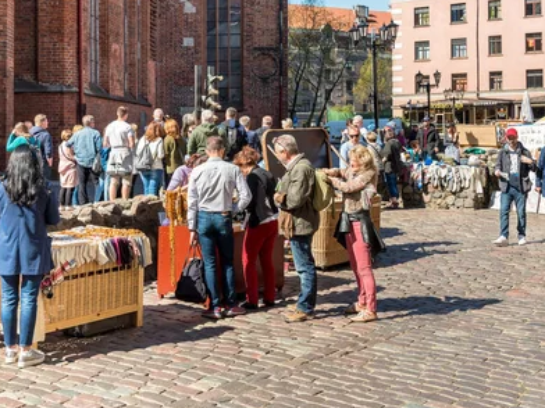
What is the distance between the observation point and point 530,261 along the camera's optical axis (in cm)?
1229

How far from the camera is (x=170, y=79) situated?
4035cm

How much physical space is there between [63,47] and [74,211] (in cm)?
1383

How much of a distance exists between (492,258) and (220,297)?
207 inches

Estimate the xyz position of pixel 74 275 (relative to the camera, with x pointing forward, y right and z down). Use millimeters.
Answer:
(7512, -1742, 629)

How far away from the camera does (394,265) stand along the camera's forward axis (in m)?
11.9

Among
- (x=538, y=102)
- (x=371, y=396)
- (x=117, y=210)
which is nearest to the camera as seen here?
(x=371, y=396)

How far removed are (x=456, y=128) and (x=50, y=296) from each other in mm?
26587

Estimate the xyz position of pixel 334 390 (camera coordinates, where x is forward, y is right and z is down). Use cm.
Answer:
(616, 44, 134)

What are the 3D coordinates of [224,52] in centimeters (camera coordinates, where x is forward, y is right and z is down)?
(4005, -226, -716)

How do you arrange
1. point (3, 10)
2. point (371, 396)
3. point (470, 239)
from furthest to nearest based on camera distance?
point (3, 10) > point (470, 239) > point (371, 396)

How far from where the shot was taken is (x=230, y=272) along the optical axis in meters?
8.64

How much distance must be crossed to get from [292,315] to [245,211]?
4.16ft

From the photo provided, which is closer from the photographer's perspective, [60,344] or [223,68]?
[60,344]

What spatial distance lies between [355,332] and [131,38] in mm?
23581

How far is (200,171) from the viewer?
336 inches

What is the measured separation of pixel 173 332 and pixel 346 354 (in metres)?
1.77

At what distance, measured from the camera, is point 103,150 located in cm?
1566

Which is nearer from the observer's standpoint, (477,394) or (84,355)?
(477,394)

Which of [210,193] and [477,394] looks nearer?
[477,394]

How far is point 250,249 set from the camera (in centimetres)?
903

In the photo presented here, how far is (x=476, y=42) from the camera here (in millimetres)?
62309

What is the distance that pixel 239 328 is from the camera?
323 inches
